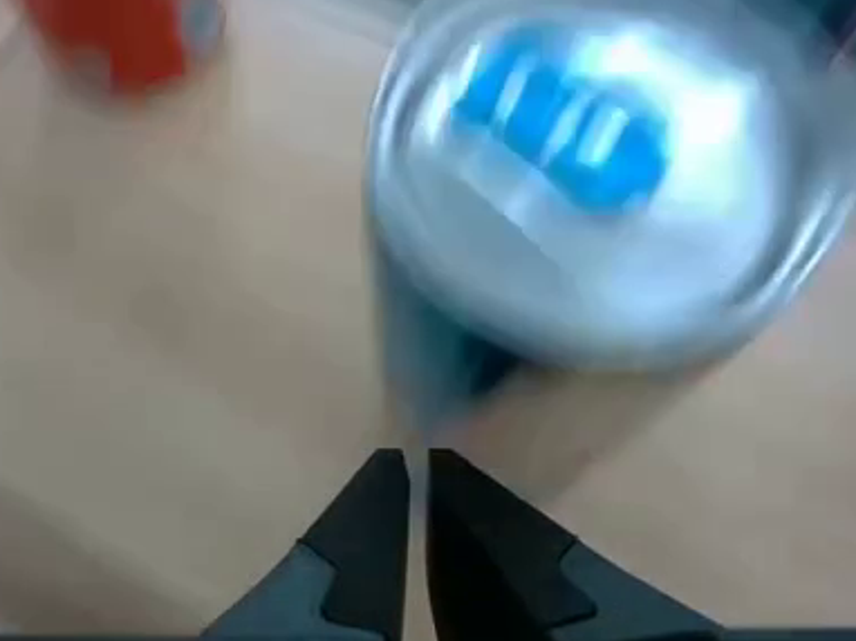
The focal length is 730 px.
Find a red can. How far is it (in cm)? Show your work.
Pixel: (124, 19)
Opposite edges: (36, 29), (220, 29)
Size in pixels = 220 − 36 = 184 px
Physical size ≈ 5.6 cm
Depth = focal length × physical size / size in pixels = 730 × 5.6 / 184 = 22.2 cm
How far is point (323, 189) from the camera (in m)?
0.239
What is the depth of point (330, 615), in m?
0.061
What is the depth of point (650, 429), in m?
0.208
